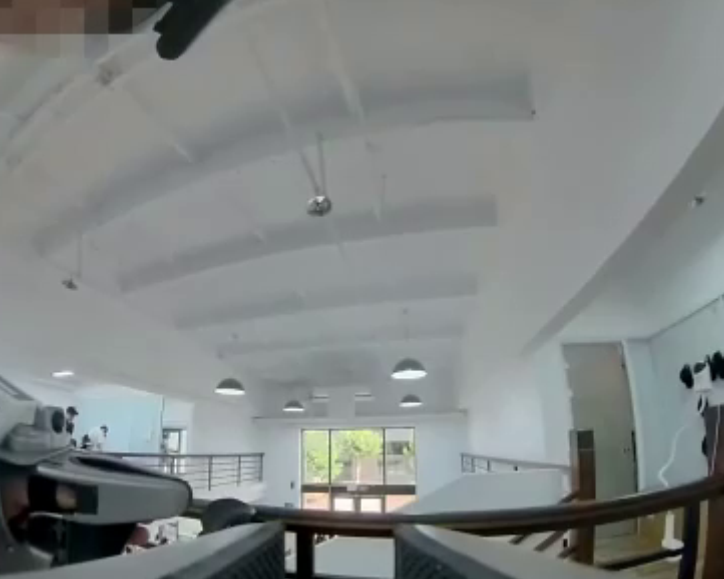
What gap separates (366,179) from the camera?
119.58 inches

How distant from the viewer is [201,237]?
3.490m

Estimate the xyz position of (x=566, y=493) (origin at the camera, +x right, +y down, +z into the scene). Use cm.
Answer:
(160.8, 143.6, 172.3)

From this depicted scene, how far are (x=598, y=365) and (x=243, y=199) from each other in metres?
4.341

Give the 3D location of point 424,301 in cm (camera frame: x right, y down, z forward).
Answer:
(95.9, 17.0, 470.4)

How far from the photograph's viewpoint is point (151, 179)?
262.0cm

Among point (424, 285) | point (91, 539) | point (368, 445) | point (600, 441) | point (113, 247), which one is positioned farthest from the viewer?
point (368, 445)

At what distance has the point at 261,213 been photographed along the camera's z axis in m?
3.287

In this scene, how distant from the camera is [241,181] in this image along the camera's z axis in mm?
2880

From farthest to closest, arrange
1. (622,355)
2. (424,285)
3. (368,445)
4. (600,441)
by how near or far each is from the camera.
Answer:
(368,445) → (424,285) → (622,355) → (600,441)

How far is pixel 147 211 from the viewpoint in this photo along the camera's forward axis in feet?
9.763

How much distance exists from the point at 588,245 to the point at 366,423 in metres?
4.808

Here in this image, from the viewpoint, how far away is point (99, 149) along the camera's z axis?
2201 millimetres

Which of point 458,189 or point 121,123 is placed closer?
point 121,123

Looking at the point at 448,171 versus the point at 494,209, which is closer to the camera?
the point at 448,171

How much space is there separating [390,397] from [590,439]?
13.483ft

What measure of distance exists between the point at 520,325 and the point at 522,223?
979 mm

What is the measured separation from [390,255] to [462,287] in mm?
1277

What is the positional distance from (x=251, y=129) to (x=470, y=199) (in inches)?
88.27

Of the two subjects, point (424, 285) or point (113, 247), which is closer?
point (113, 247)

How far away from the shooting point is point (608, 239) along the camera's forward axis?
1.457 metres

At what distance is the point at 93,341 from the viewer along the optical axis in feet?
13.021

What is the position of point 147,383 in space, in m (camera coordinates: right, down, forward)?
(-3.742, 1.464, 4.366)
